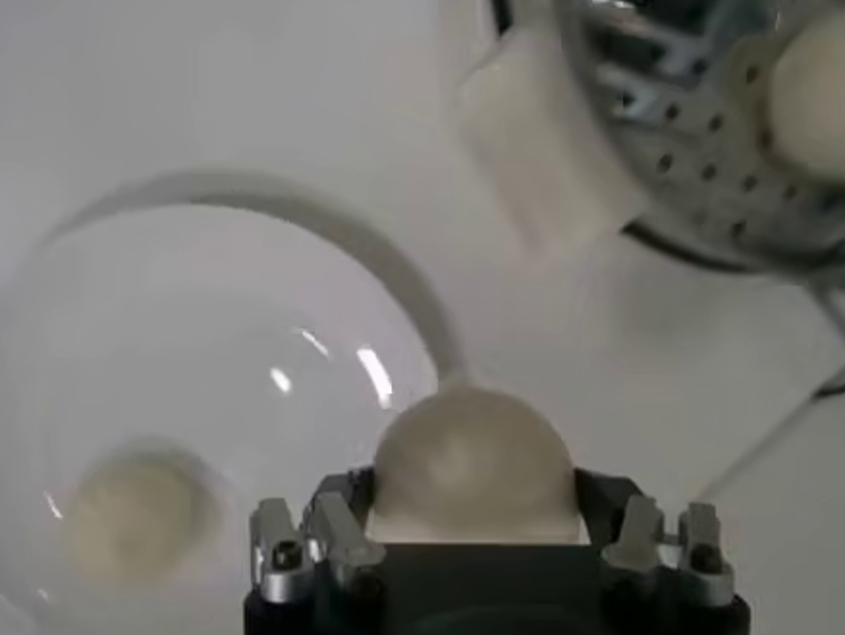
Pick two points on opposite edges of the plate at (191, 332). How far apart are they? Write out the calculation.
Physical size ≈ 31.3 cm
Edge pixels: (29, 614), (295, 225)
Size in pixels = √((295 − 29)² + (614 − 225)²) = 471 px
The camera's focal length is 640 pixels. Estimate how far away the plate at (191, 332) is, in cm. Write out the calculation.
Distance from the camera = focal length × physical size ÷ size in pixels = 640 × 31.3 ÷ 471 = 42.5 cm
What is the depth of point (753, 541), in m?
0.547
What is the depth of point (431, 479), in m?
0.210
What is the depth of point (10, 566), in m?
0.410
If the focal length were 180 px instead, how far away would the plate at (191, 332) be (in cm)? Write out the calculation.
Distance from the camera = focal length × physical size ÷ size in pixels = 180 × 31.3 ÷ 471 = 12.0 cm
